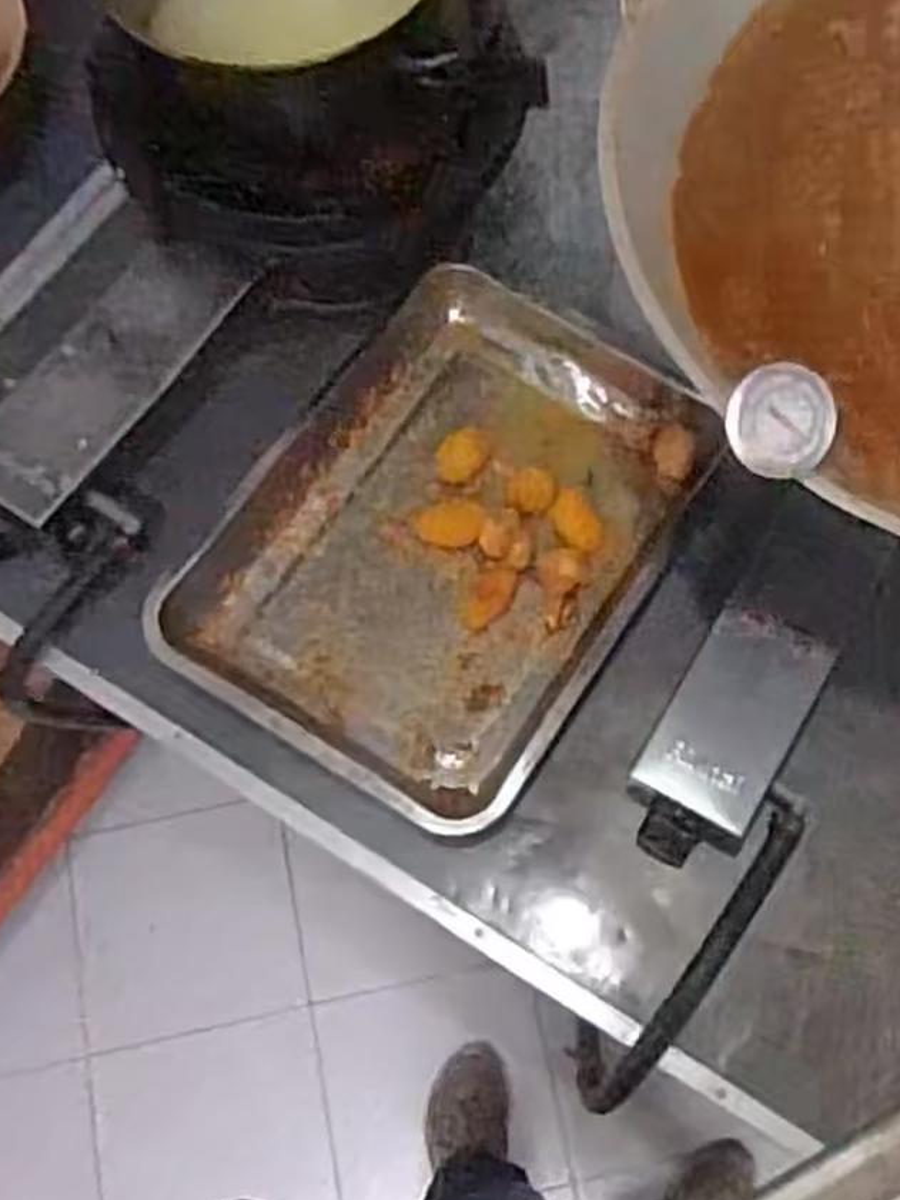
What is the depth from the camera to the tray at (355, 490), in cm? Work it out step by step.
Opposite edges: (574, 322), (299, 753)
Actual span parallel to the image plane ≈ 37.1 cm
Span in the image = √((574 - 299)² + (753 - 322)²) = 511 px
Focal length ≈ 1090 px
Distance = focal length × actual span / span in the image = 1090 × 37.1 / 511 = 79.1 cm
